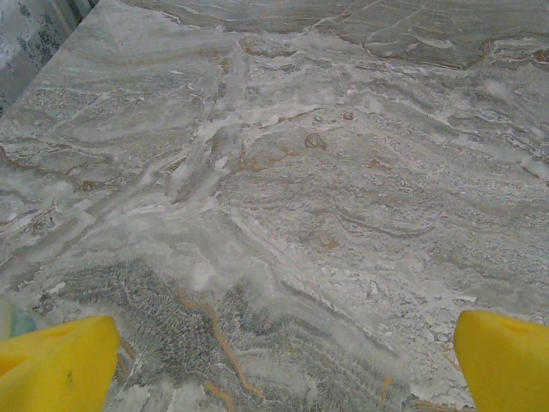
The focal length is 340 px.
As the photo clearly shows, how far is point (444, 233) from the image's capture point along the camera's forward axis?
0.564 ft

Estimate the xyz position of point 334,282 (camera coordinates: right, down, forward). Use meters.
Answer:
(0.027, 0.036, 0.160)

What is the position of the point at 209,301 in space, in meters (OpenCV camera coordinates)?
(-0.032, 0.045, 0.158)

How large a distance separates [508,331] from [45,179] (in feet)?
0.80

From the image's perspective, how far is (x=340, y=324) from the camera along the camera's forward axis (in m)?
0.15

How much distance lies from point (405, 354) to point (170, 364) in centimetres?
9.9

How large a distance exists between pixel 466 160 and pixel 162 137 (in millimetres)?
193

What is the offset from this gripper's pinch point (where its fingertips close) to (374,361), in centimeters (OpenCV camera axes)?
(3.8, 2.9, 4.6)

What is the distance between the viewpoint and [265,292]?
0.16 metres

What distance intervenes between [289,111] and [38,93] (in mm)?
203

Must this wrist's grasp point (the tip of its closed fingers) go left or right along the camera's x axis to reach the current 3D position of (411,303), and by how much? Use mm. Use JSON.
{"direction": "right", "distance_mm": 59}

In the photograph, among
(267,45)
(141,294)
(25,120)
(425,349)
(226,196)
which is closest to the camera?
(425,349)

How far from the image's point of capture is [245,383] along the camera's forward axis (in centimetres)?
13.7

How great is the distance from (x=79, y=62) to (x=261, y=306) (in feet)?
0.90

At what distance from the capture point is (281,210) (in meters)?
0.19

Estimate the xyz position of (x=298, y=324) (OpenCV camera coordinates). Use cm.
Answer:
(0.9, 5.2, 15.0)

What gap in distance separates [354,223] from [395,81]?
13.3 cm

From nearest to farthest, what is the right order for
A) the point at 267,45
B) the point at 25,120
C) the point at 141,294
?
the point at 141,294 < the point at 25,120 < the point at 267,45

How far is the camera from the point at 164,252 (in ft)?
0.57

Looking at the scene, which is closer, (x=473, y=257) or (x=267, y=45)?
(x=473, y=257)

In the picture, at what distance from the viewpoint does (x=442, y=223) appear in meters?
0.17

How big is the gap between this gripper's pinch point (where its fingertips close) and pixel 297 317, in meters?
0.06

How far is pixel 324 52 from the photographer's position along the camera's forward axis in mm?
277

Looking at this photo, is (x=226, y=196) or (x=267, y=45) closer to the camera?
(x=226, y=196)

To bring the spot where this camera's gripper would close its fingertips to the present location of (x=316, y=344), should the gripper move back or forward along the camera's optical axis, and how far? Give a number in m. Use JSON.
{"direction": "forward", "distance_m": 0.051}

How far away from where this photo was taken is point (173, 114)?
0.789ft

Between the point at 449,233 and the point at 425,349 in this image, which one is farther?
the point at 449,233
